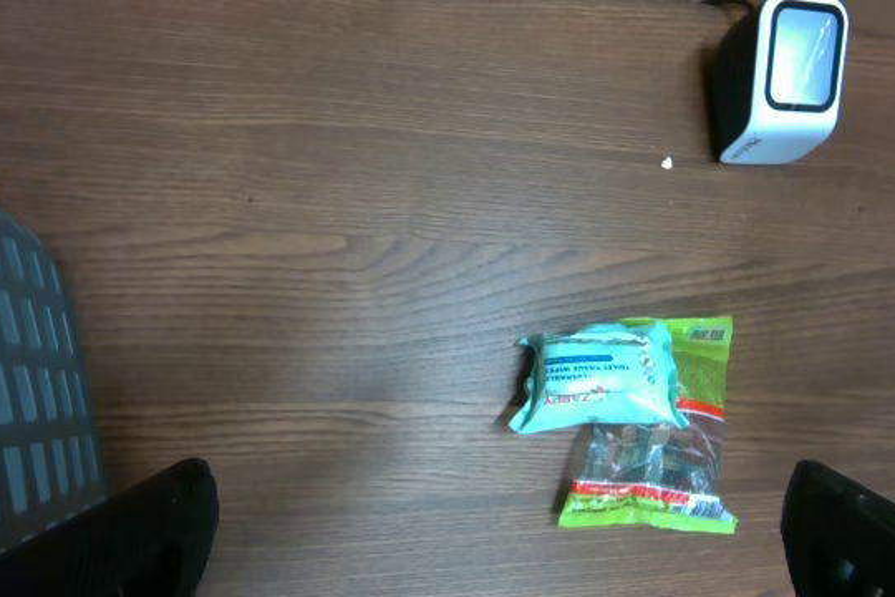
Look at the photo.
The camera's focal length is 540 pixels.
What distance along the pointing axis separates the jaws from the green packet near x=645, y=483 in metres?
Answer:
~0.234 m.
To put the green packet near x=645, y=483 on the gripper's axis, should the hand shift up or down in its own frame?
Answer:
Down.
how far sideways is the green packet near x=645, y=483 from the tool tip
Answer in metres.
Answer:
Right by 0.116 m.
